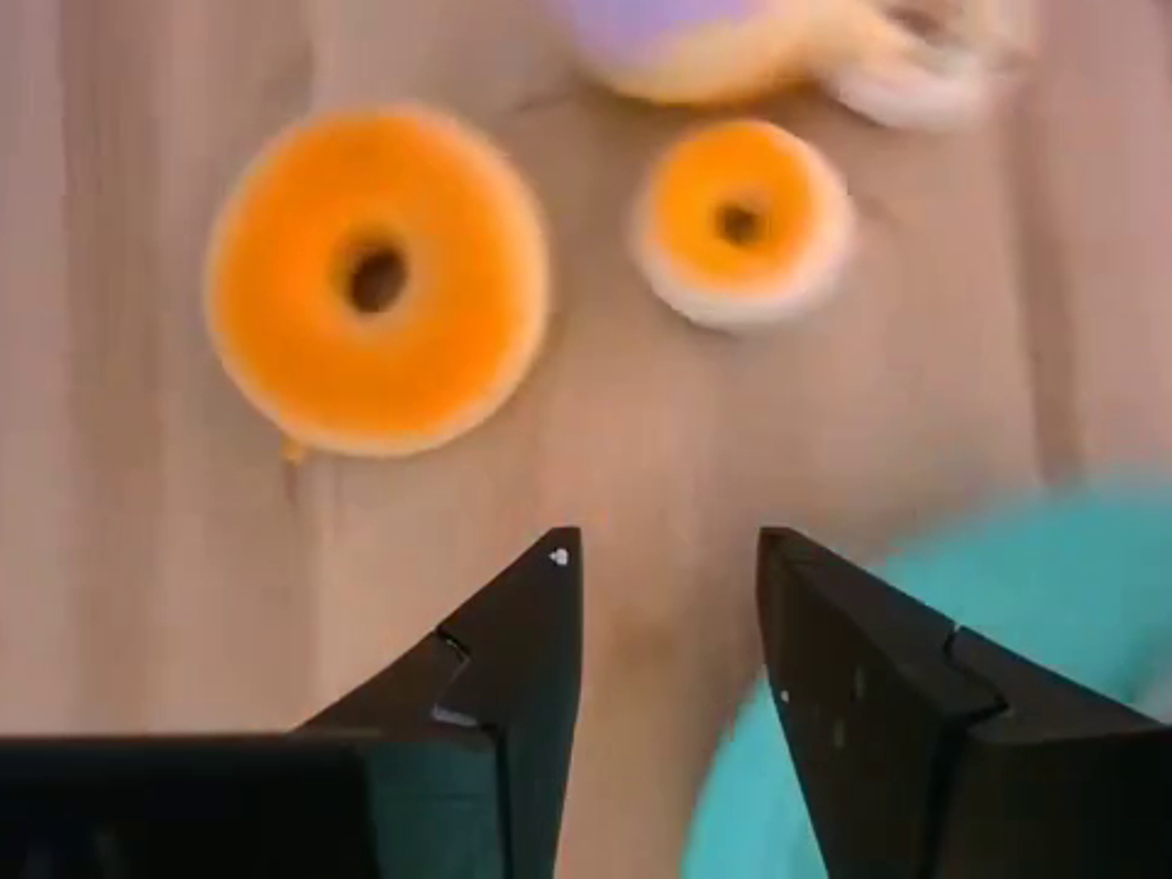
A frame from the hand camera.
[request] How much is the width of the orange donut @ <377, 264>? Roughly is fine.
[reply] The estimated width of the orange donut @ <377, 264> is 3 in.
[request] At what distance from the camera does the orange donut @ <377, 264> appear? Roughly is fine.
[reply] From the lens, the orange donut @ <377, 264> is about 7 in away.
